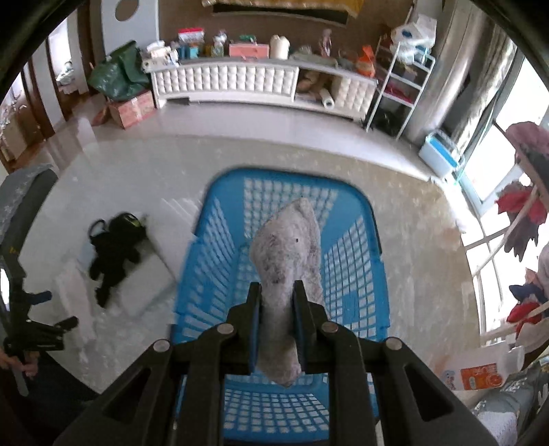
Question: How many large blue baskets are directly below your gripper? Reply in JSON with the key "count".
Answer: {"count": 1}

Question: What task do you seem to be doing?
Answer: You seem to be moving a crumpled piece of fabric into or out of a laundry basket.

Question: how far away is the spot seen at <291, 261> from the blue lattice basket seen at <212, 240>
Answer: They're about 103 mm apart.

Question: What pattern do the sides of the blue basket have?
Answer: The sides have a lattice pattern of many small openings.

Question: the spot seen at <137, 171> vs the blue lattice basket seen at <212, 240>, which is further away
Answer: Farther: the spot seen at <137, 171>

